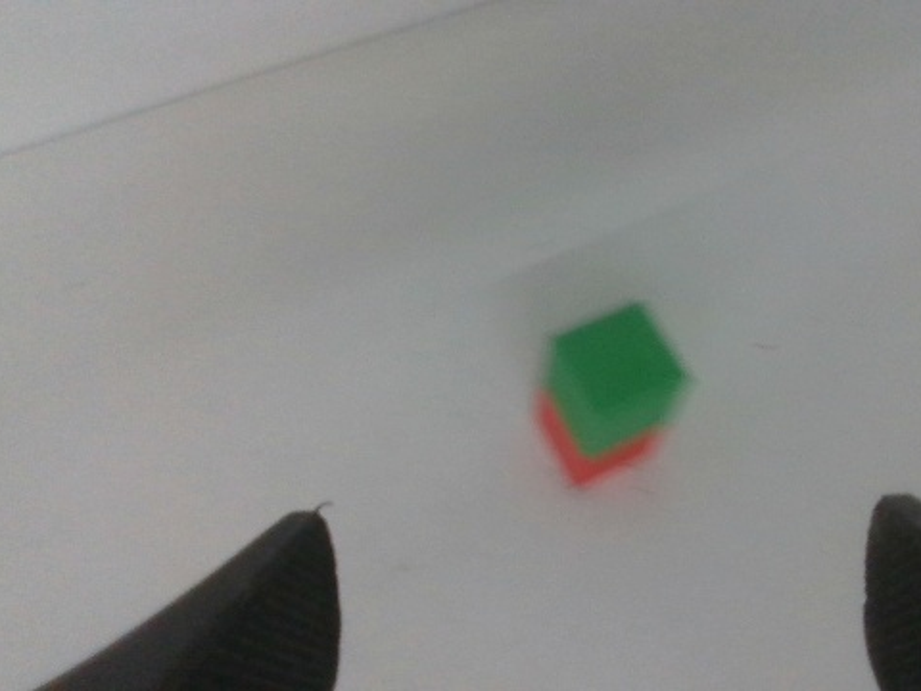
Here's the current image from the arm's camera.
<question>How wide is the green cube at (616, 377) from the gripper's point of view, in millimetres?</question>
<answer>61</answer>
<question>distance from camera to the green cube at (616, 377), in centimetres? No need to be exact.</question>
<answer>40</answer>
